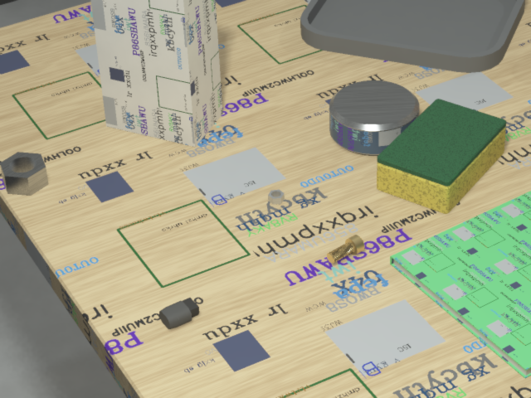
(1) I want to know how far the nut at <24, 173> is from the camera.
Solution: About 4.4 feet.
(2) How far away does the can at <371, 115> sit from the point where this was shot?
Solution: About 4.5 feet.
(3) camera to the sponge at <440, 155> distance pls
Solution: About 4.3 feet.
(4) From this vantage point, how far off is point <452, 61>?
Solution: About 4.8 feet.
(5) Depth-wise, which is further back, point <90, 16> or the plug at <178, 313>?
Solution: Point <90, 16>.
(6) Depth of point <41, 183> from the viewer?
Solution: About 4.4 feet.
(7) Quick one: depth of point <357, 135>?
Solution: About 4.4 feet.
